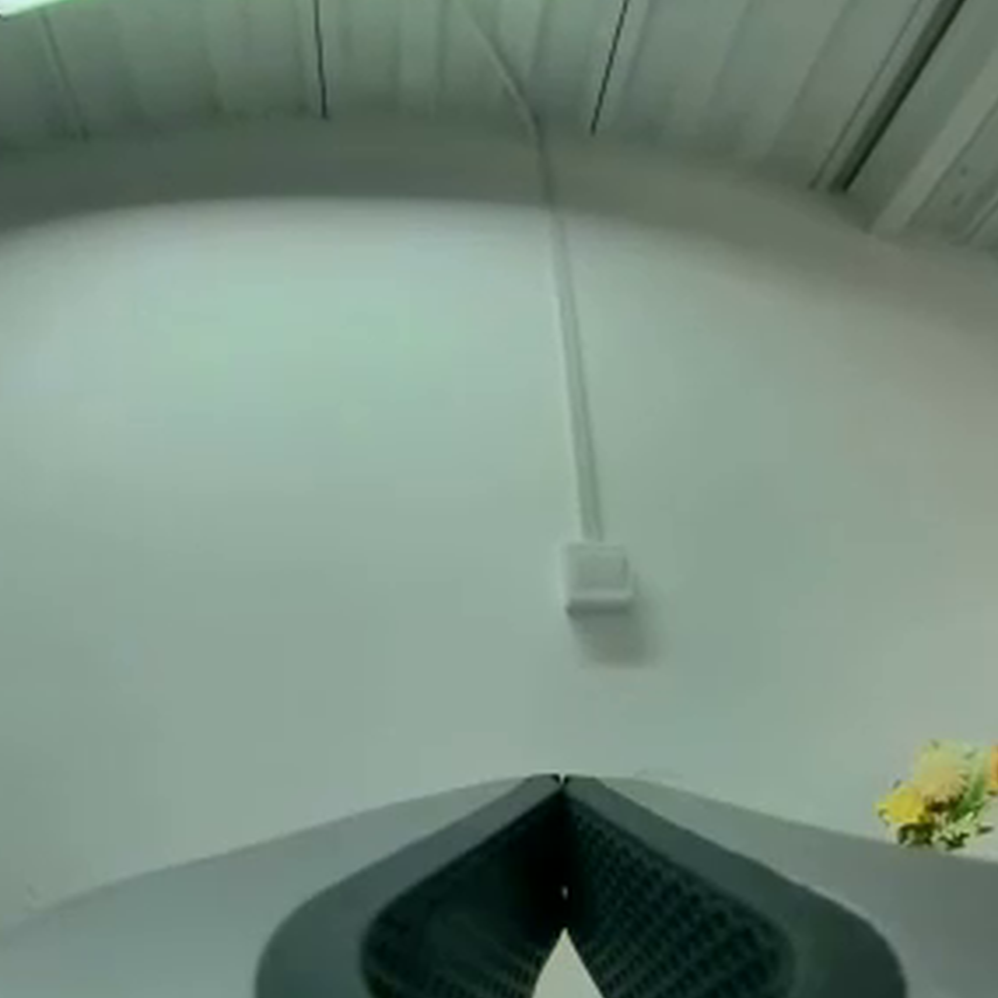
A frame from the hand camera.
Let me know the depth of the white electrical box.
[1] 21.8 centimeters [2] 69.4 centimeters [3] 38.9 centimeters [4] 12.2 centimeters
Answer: [2]
